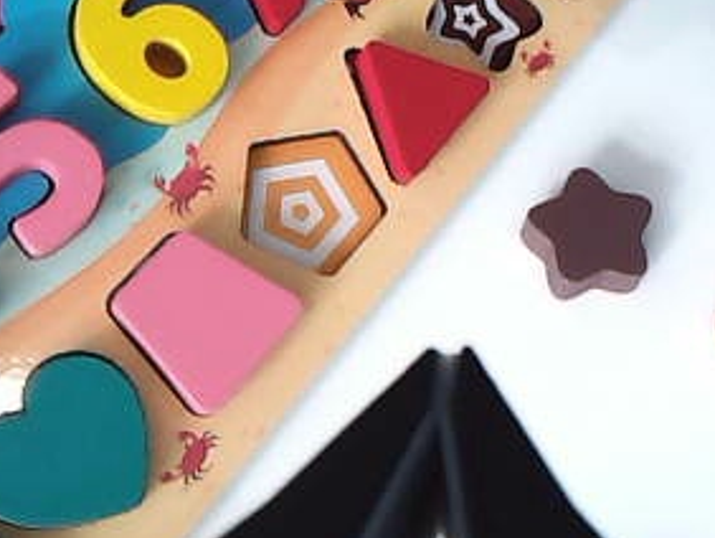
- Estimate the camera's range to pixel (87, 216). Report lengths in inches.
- About 12 in.
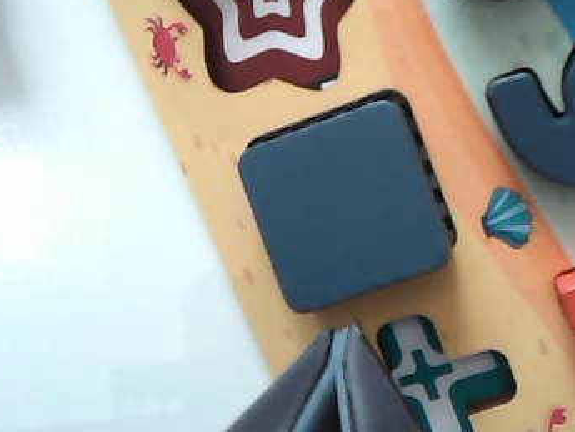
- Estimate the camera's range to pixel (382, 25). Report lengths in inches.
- About 6 in.
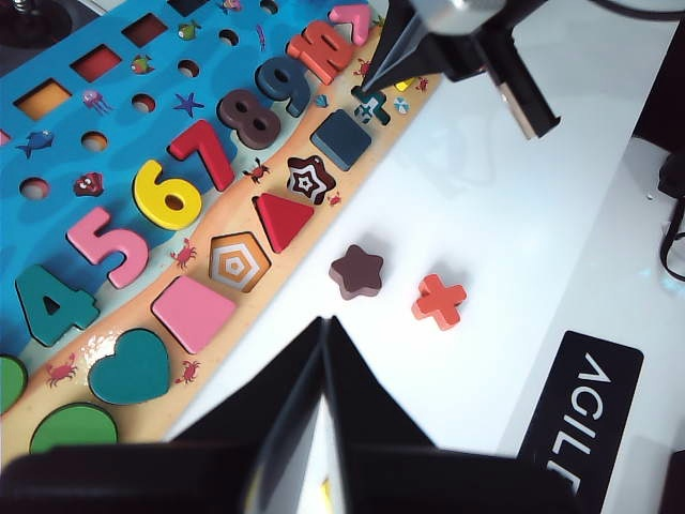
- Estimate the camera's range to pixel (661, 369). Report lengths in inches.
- About 17 in.
